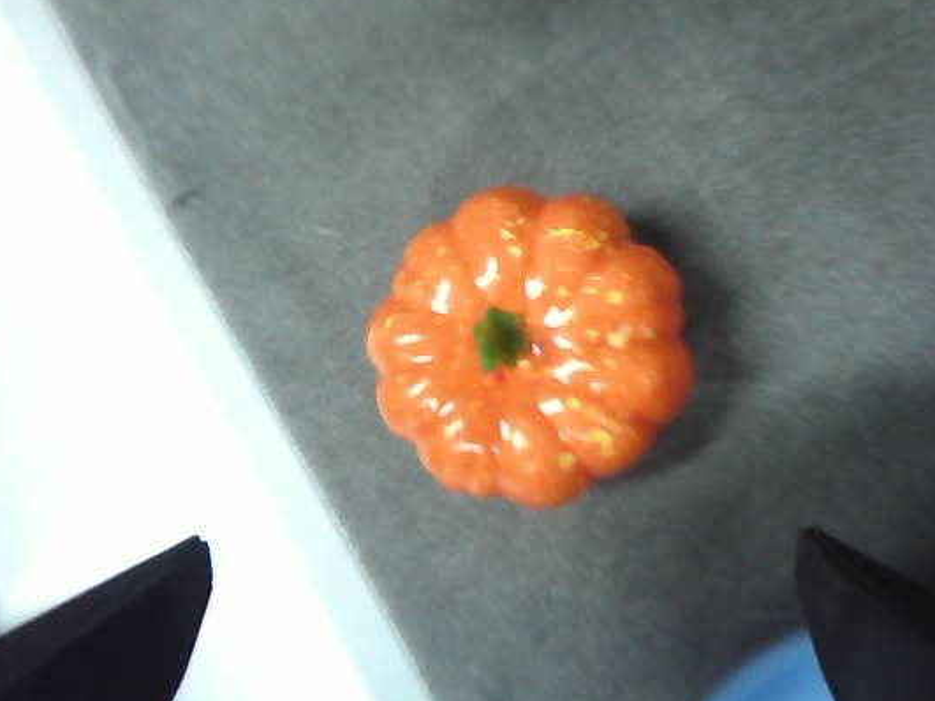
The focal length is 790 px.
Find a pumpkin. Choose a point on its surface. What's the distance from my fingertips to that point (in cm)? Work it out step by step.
Where the fingertips would meet: pixel (508, 557), depth ≈ 12.3 cm
Pumpkin: pixel (527, 344), depth ≈ 18.9 cm
Ahead = object depth − fingertip depth = 18.9 − 12.3 = 6.6 cm
Right of the fingertips ≈ 0.5 cm
Down from the fingertips ≈ -3.5 cm
Total distance = √(ahead² + right² + down²) = √(6.6² + 0.5² + (-3.5)²) = 7.5 cm
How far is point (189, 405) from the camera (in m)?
0.260
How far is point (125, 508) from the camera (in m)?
0.262
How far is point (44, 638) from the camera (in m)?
0.090
